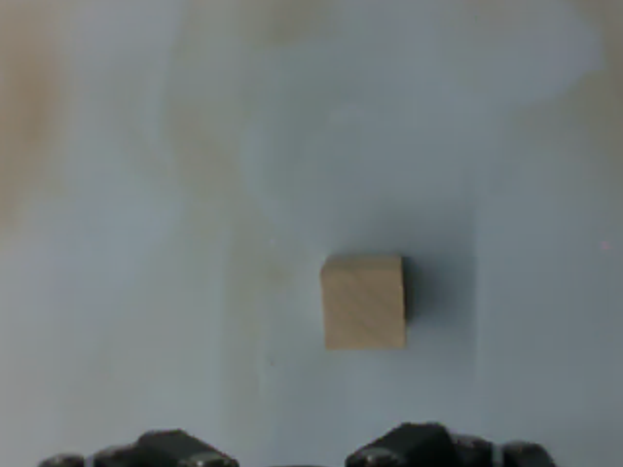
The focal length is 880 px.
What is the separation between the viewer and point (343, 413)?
1.200ft

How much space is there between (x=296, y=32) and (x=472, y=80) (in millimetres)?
71

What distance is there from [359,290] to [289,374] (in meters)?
0.059

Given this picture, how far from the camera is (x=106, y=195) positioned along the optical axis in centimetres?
36.2

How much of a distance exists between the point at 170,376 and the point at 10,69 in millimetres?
143

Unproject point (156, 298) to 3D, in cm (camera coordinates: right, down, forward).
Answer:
(-6.4, 2.7, 36.7)

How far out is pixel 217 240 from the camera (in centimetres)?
36.0

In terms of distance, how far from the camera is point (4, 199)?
1.204ft

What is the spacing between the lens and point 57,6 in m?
0.353

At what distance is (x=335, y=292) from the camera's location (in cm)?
32.9

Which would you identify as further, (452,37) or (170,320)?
(170,320)

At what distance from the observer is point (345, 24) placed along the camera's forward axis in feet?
1.122

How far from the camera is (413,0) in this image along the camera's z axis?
1.109ft

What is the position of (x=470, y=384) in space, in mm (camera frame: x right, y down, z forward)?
(64, 61, 359)

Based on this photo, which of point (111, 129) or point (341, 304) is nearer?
point (341, 304)

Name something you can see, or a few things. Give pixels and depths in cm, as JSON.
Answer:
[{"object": "small block", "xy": [365, 304], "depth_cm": 32.8}]

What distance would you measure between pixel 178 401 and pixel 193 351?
0.023m
